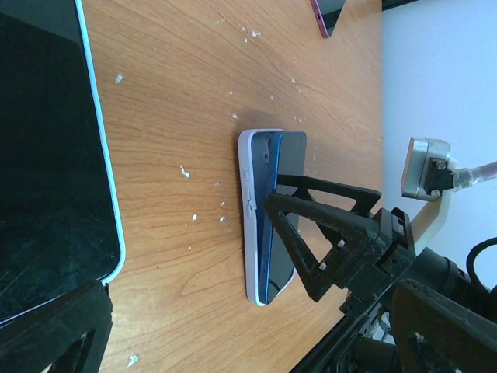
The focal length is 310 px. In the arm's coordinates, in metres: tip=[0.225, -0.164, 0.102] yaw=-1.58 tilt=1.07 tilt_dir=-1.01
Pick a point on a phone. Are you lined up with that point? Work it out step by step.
Phone: pixel (327, 17)
Spot straight below the gripper: (101, 267)
Offset right in the image ≈ 0.307 m
Offset up in the image ≈ 0.282 m
Image right, in the arm's axes = (cos(yaw), sin(yaw)) = (cos(-1.58), sin(-1.58)) = (-0.009, -1.000)
Image up, in the arm's axes = (-sin(yaw), cos(yaw)) = (1.000, -0.009)
Move = offset right × image right + offset up × image up = 0.307 × (-0.009, -1.000) + 0.282 × (1.000, -0.009) = (0.279, -0.310) m
New position = tip + move = (0.225, -0.164) + (0.279, -0.310) = (0.504, -0.474) m
Distance to move = √(0.279² + (-0.310)²) = 0.417 m
Lined up (within 0.02 m)? 0.417 ≥ 0.02, so no
